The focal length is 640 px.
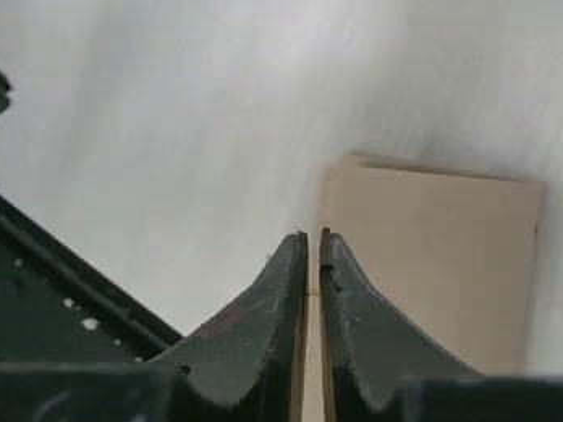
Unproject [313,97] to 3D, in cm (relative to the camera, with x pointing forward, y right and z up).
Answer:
(25.8, 1.3, 4.7)

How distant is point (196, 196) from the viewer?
0.972 feet

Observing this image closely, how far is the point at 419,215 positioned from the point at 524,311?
0.161 feet

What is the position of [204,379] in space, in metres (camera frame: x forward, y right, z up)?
(0.071, -0.008, -0.018)

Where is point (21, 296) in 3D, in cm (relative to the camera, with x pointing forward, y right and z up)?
(36.7, -14.3, -4.7)

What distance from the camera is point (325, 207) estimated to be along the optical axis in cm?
25.2

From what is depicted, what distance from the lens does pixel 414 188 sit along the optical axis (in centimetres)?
22.9

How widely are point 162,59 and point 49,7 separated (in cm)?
8.6

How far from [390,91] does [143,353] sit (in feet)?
0.588

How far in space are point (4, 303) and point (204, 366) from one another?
335mm

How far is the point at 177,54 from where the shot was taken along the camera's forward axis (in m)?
0.295

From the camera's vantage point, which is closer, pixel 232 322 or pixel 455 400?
pixel 455 400

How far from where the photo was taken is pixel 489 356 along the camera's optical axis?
0.223 metres

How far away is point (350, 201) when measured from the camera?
0.787ft

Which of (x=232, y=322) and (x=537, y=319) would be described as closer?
(x=232, y=322)

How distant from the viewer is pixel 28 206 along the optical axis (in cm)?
36.2

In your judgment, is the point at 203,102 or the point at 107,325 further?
the point at 107,325

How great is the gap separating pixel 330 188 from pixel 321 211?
1.4 cm

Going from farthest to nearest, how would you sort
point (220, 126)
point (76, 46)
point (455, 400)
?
point (76, 46)
point (220, 126)
point (455, 400)

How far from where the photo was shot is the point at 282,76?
26.5 centimetres

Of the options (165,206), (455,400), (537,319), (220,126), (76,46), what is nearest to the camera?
(455,400)

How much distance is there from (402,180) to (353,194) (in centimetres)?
2.0

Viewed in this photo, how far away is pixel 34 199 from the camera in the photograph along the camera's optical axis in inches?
14.09
